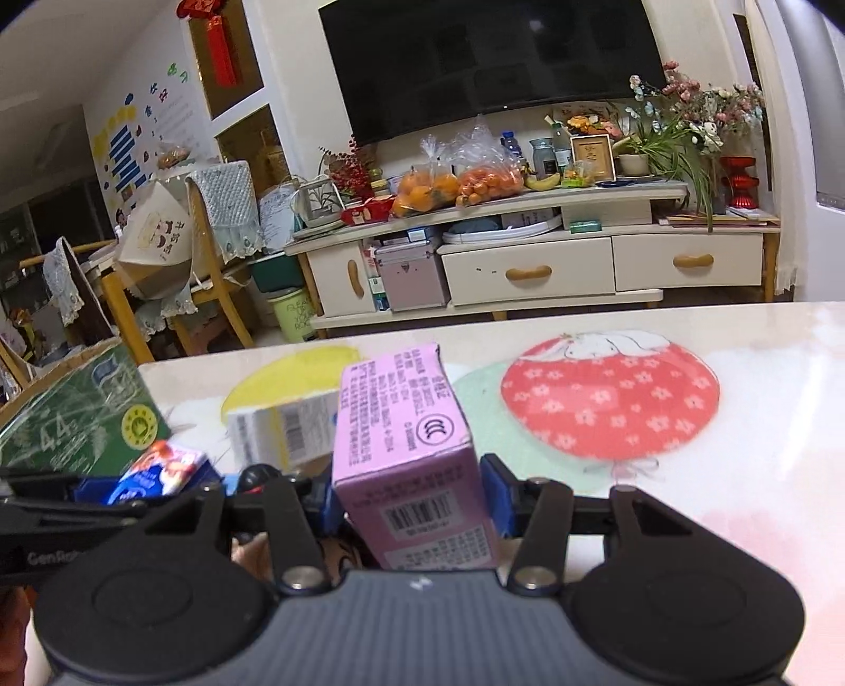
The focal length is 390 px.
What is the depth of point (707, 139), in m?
0.765
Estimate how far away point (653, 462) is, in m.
0.160
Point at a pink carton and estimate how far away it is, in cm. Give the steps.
Position in the image: (407, 437)
Edges: (335, 490), (474, 452)
Apparent span = sqrt((474 - 335)**2 + (490 - 452)**2) = 144 px
Actual span ~ 3.7 cm
Depth = focal length * actual span / apparent span = 390 * 3.7 / 144 = 10.0 cm
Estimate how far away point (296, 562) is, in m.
0.059
